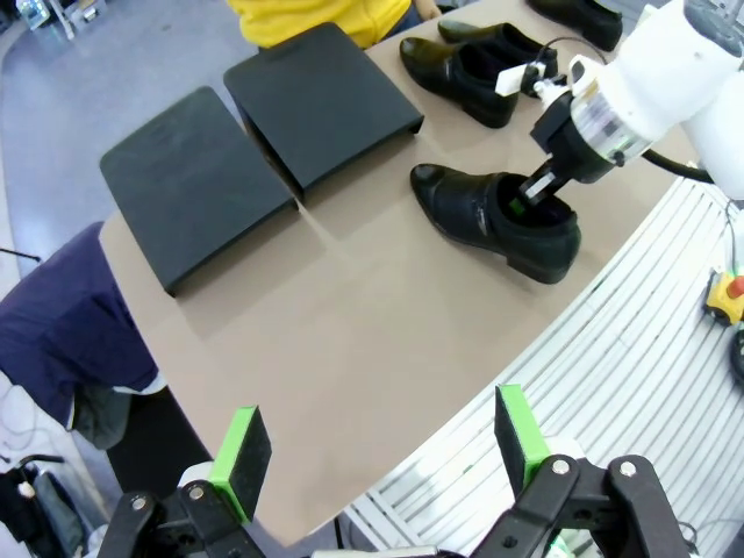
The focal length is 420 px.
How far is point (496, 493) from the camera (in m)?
0.584
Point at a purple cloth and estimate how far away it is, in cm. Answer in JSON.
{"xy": [64, 320], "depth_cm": 80.9}
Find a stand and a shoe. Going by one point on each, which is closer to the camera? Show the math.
Stand: pixel (269, 144), depth ≈ 56.7 cm
Shoe: pixel (488, 214), depth ≈ 49.7 cm
Depths: 49.7 < 56.7
Closer to the camera: shoe
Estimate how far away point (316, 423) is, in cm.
50.3
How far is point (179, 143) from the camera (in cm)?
54.6
